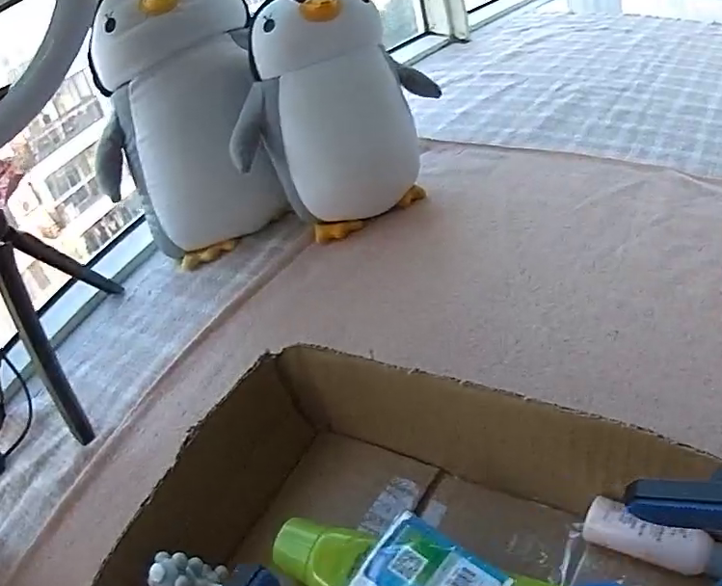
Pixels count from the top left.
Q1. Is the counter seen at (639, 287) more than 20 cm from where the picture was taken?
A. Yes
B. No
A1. A.

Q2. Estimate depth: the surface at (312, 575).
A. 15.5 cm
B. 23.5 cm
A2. B.

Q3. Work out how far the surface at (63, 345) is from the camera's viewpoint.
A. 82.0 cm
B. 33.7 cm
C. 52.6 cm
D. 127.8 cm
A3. C.

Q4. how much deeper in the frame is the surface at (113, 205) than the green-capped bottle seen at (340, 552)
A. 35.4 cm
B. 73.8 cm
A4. A.

